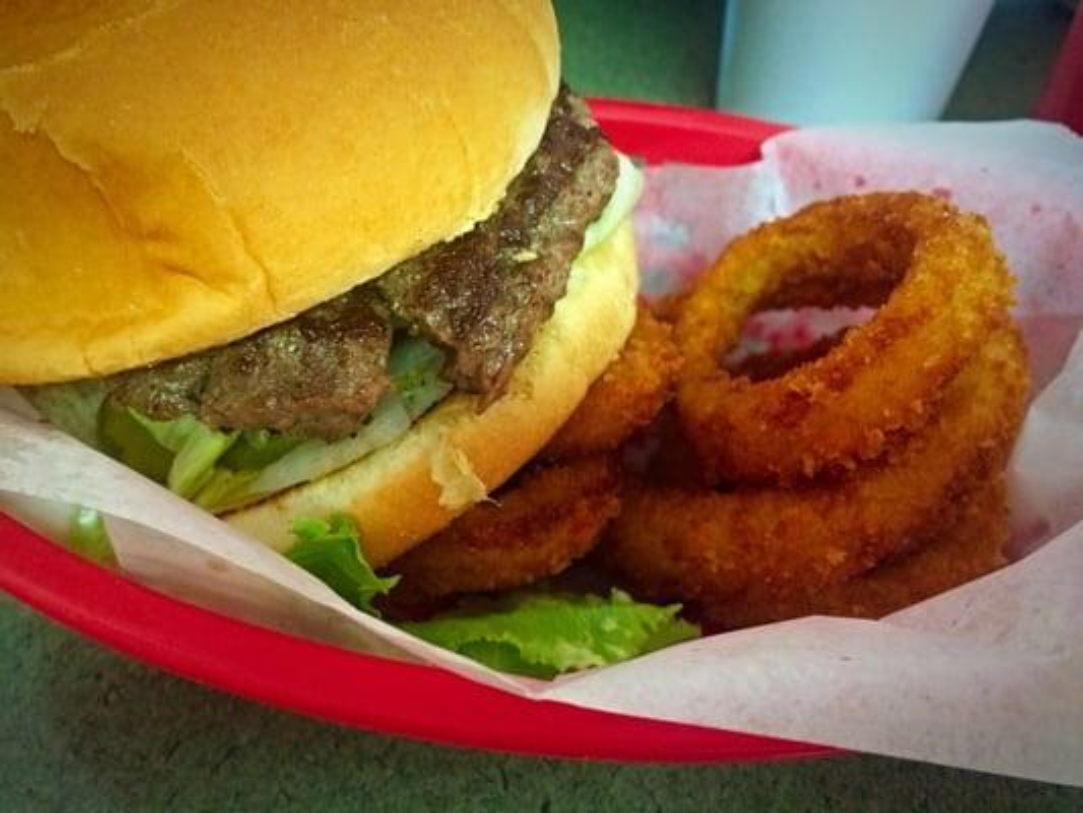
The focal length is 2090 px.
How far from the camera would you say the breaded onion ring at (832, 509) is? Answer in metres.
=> 0.40 m
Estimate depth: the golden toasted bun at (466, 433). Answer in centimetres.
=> 39 cm
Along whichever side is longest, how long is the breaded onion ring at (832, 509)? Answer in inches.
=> 3 in
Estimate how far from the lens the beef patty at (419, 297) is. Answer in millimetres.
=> 377 mm
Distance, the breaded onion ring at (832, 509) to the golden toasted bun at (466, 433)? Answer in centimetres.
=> 7 cm
